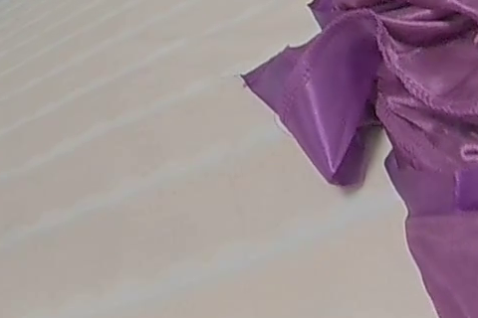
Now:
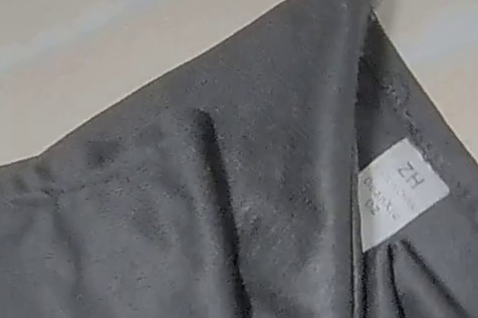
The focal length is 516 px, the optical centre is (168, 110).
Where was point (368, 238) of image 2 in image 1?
out of view
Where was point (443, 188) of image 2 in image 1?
out of view
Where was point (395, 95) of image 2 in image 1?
out of view
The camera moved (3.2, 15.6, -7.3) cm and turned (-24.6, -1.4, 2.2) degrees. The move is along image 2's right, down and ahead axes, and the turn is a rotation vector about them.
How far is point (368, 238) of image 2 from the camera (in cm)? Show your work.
Match in image 1: out of view, so can't triangulate
Estimated depth ≈ 13.1 cm
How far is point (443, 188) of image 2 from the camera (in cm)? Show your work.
Match in image 1: out of view, so can't triangulate
Estimated depth ≈ 12.6 cm
